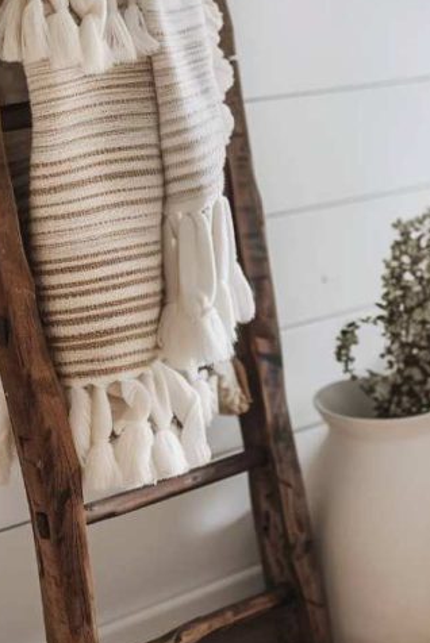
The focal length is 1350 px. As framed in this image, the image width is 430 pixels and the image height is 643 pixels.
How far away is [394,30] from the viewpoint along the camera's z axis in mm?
1983

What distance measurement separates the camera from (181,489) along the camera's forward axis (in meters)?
1.64

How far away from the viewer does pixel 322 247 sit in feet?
6.44

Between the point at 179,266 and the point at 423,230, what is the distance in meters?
0.75

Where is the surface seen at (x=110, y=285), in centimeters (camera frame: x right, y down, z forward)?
(-11, -4, 143)

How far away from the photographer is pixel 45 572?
147 cm

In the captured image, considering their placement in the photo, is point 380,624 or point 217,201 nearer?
point 217,201

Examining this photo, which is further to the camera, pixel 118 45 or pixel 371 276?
pixel 371 276

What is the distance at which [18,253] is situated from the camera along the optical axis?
140 cm

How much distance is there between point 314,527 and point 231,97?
58 cm

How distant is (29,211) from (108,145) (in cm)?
11

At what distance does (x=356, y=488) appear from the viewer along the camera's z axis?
1.74 meters

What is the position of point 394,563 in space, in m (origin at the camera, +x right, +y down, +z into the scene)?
(0.22, 0.30, 1.74)

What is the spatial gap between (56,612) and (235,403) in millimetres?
358

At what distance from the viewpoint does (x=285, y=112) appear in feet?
6.13

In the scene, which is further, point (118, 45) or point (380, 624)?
point (380, 624)

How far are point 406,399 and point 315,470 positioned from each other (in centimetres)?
29

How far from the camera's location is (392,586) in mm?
1749

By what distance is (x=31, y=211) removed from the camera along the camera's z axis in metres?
1.43

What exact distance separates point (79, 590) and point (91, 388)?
212 mm

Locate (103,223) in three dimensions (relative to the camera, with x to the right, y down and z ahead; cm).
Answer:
(-12, -10, 143)
